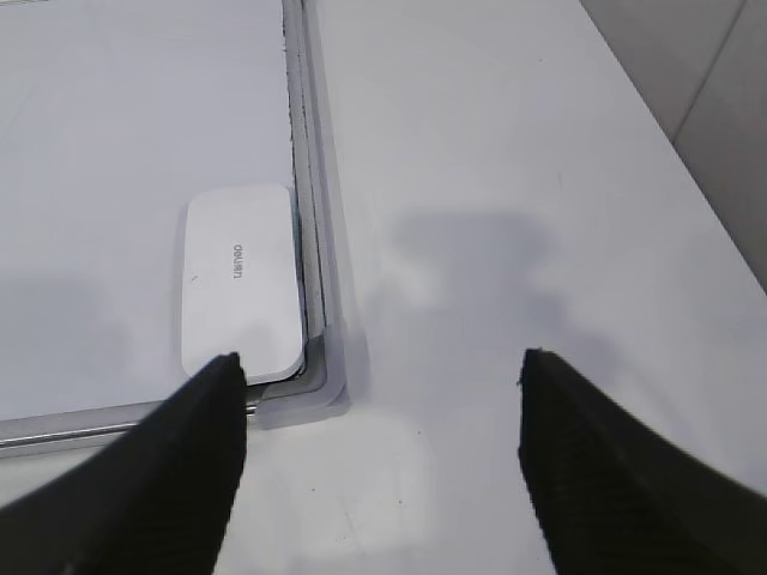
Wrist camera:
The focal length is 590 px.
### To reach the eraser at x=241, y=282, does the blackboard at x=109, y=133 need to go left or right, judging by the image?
right

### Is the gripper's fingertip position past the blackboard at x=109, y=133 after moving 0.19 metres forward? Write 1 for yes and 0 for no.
0

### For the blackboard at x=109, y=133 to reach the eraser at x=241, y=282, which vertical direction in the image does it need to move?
down

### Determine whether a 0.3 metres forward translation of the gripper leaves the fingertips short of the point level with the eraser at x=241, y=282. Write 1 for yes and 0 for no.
0

